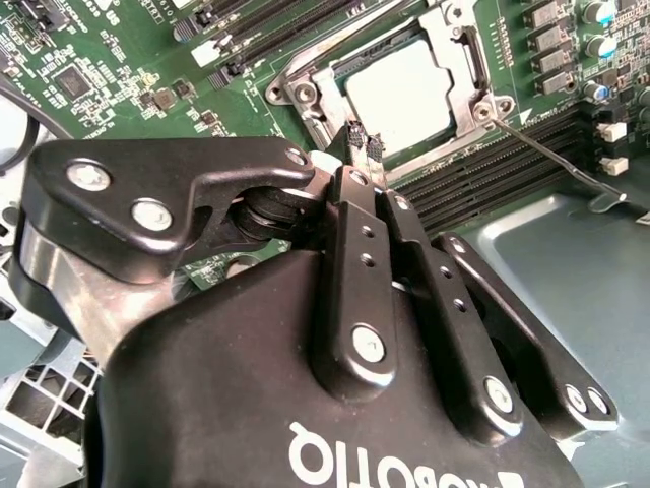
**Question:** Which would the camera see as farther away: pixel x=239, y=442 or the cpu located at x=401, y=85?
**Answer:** cpu located at x=401, y=85

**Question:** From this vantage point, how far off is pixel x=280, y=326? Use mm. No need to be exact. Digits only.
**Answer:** 75

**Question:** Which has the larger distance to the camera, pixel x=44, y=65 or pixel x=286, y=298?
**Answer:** pixel x=44, y=65

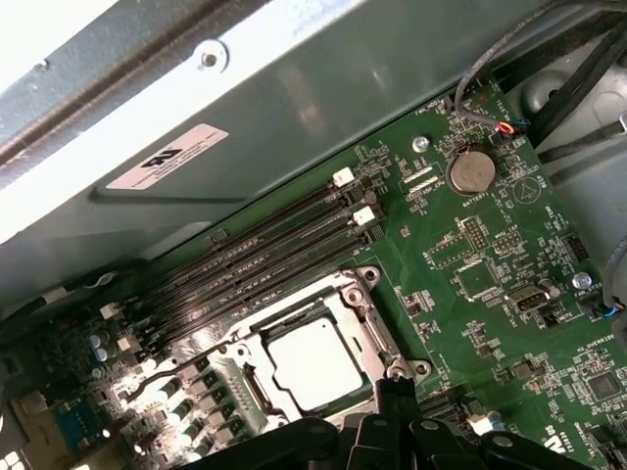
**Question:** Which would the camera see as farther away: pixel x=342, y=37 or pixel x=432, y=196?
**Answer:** pixel x=432, y=196

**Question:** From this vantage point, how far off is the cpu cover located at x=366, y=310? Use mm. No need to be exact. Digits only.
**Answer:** 197

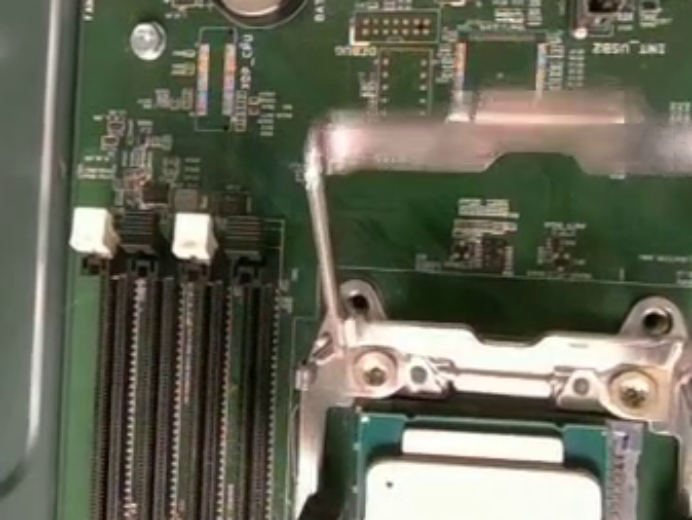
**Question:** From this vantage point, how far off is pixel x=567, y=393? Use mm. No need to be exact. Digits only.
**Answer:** 152

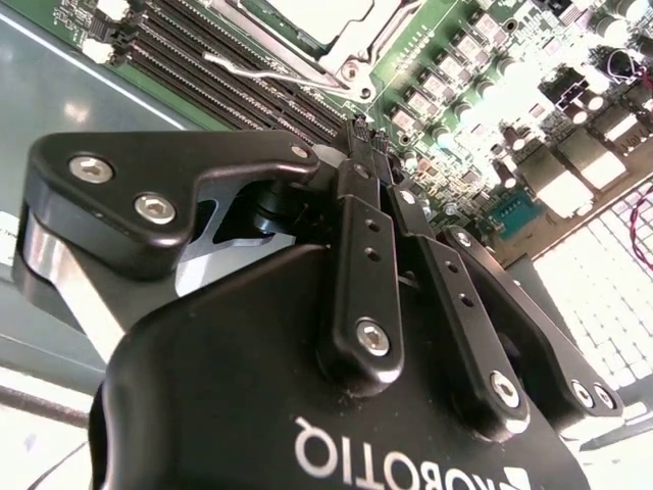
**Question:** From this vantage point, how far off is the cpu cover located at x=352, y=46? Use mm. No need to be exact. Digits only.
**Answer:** 172

